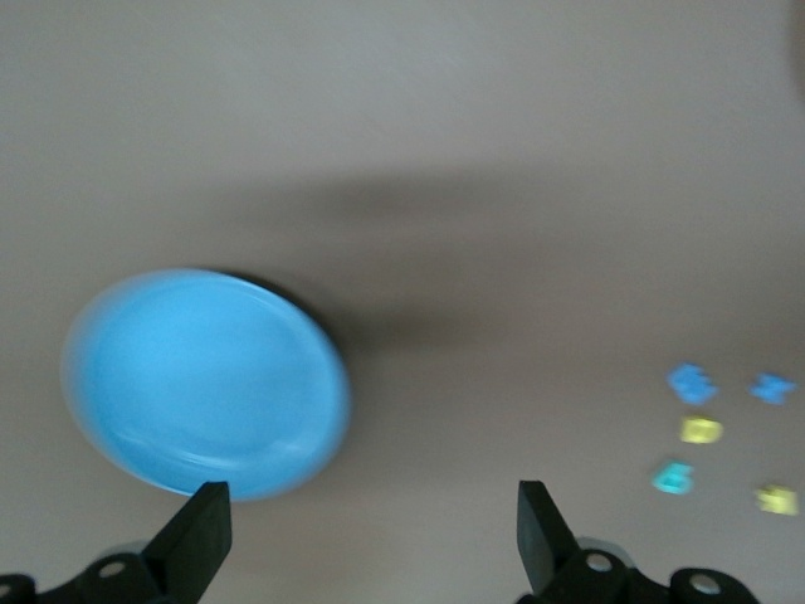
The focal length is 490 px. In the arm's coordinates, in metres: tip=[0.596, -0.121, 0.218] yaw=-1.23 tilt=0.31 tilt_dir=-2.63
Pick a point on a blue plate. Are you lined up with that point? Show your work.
Blue plate: at (208, 378)
Going straight down, the gripper lands at: (374, 274)
Gap right in the picture ≈ -0.138 m
Gap up in the picture ≈ -0.078 m
Picture right, in the arm's axes = (cos(yaw), sin(yaw)) = (cos(-1.23), sin(-1.23)) = (0.334, -0.942)
Picture up, in the arm's axes = (-sin(yaw), cos(yaw)) = (0.942, 0.334)
Move = gap right × picture right + gap up × picture up = -0.138 × (0.334, -0.942) + (-0.078) × (0.942, 0.334) = (-0.120, 0.104) m
Target = tip + move = (0.596, -0.121) + (-0.120, 0.104) = (0.476, -0.017) m
Distance to move = √((-0.120)² + 0.104²) = 0.159 m
Lined up (within 0.02 m)? 0.159 ≥ 0.02, so no
